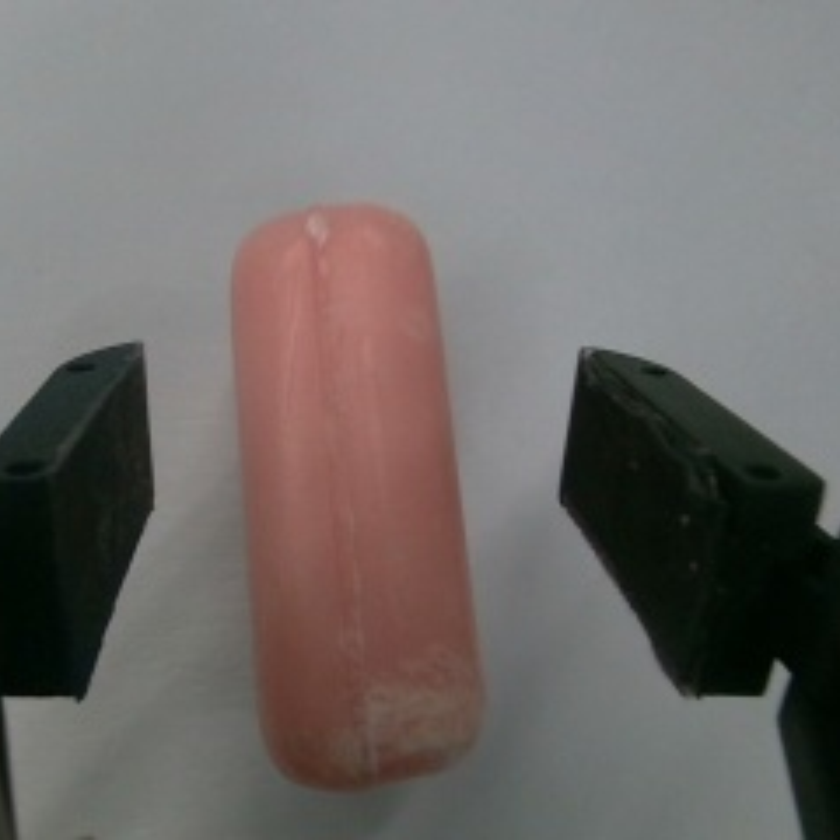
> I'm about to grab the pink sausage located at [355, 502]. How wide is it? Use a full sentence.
The real-world width of the pink sausage located at [355, 502] is close to 28 millimeters.
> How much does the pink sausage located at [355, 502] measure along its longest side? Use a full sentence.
Based on the photo, the length of the pink sausage located at [355, 502] is estimated at 76 millimeters.
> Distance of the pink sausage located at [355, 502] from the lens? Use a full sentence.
From the lens, the pink sausage located at [355, 502] is about 98 millimeters away.
